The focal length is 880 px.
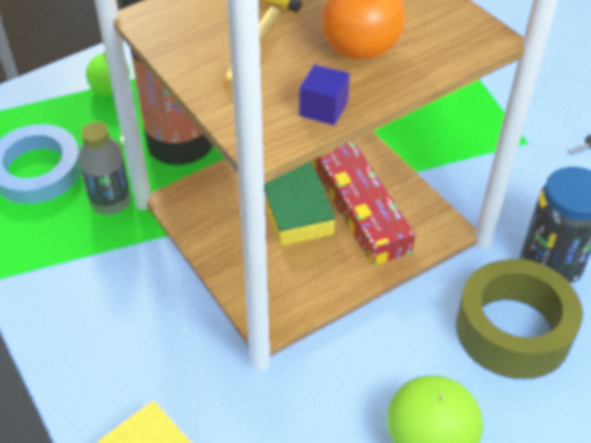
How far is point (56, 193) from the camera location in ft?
3.394

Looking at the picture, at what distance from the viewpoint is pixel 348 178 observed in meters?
0.996

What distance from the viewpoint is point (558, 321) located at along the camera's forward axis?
0.896m

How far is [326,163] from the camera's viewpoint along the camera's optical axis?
1.011 metres

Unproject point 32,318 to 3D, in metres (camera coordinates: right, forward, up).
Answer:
(-0.285, 0.924, -0.106)

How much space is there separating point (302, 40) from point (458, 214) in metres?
0.315

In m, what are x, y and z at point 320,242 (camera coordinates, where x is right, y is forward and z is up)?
(0.026, 0.980, -0.024)

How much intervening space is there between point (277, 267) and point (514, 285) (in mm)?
243

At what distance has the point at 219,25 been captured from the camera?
2.661 feet

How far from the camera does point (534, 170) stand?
1.069 m

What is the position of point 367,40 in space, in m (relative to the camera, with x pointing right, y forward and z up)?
(0.059, 0.737, 0.150)

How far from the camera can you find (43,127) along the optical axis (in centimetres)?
108.2

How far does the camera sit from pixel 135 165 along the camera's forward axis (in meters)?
0.968

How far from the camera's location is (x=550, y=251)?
0.917 meters
